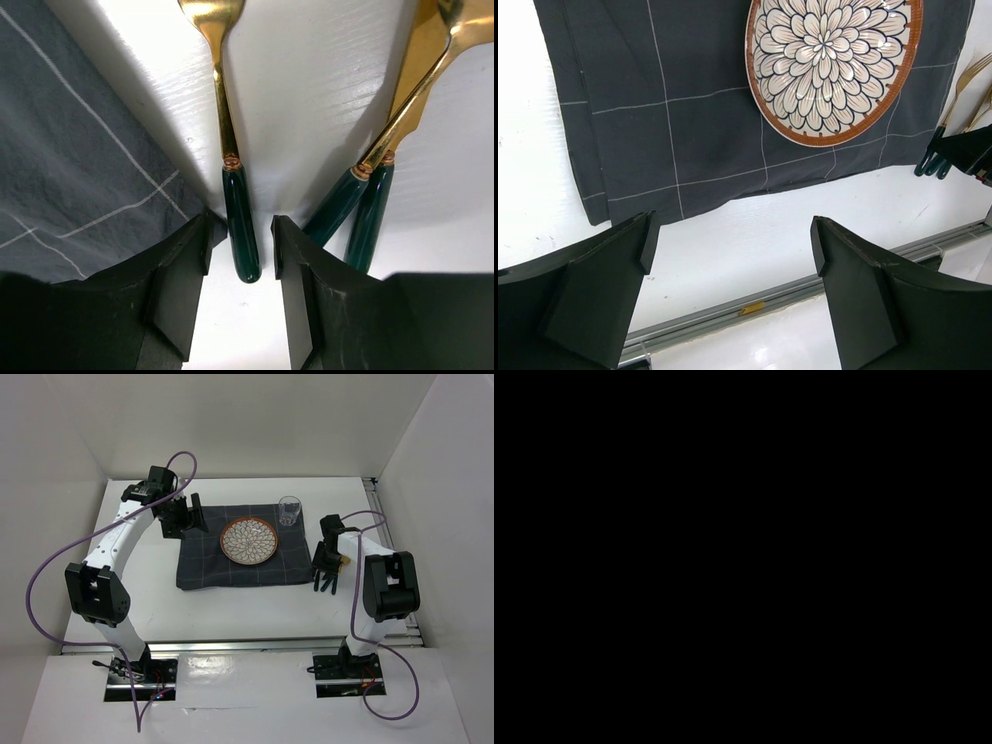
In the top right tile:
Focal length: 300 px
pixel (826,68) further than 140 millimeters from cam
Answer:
Yes.
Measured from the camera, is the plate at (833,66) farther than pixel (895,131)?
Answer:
No.
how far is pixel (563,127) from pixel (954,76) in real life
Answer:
49.7 centimeters.
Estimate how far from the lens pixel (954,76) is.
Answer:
42.7 centimeters.
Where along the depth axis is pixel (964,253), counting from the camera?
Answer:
68.2 centimeters.
